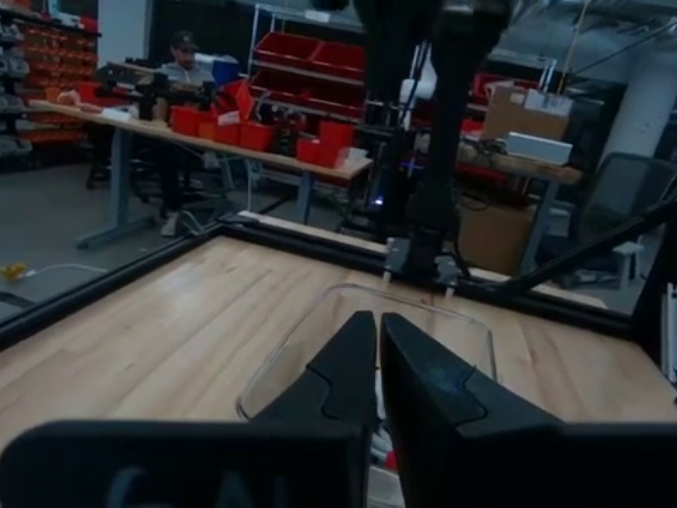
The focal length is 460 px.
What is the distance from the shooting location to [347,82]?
4003 millimetres

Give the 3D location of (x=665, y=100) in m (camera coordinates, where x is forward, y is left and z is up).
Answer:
(4.436, -3.213, 1.505)

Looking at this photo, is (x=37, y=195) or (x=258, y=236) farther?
(x=37, y=195)

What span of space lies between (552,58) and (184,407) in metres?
5.106

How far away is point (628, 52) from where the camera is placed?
14.618 ft

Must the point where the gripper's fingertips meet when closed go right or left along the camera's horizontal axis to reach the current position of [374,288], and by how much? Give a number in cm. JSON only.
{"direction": "right", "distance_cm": 4.7}

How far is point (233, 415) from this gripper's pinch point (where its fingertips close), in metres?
0.330

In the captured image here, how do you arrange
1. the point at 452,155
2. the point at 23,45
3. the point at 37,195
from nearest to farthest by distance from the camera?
the point at 452,155
the point at 37,195
the point at 23,45

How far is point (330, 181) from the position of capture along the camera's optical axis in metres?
2.473

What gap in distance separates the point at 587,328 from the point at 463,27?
0.507m

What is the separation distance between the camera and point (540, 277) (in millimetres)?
752

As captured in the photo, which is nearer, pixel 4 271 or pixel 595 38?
pixel 4 271

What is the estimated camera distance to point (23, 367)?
1.323 ft

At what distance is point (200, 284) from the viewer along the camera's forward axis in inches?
24.87

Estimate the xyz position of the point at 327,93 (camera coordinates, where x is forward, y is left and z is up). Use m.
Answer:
(4.135, 0.094, 1.445)

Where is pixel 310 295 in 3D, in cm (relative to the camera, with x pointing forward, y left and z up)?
(66.5, 4.0, -6.0)

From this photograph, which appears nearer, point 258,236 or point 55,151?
point 258,236

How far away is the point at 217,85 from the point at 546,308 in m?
2.514

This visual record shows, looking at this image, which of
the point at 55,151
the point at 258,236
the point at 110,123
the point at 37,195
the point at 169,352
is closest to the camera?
the point at 169,352

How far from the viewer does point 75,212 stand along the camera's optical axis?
10.567 ft

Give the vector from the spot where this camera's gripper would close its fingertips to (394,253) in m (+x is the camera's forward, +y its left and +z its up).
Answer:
(0.710, -0.089, 0.021)

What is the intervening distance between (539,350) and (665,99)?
5078 mm

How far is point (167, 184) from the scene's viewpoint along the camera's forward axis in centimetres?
324.0

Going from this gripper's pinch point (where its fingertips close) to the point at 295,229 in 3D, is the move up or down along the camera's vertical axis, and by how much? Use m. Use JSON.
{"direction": "up", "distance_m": 0.070}

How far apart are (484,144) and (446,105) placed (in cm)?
174.6

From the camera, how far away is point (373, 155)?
3.499 m

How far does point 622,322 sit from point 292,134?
6.041 ft
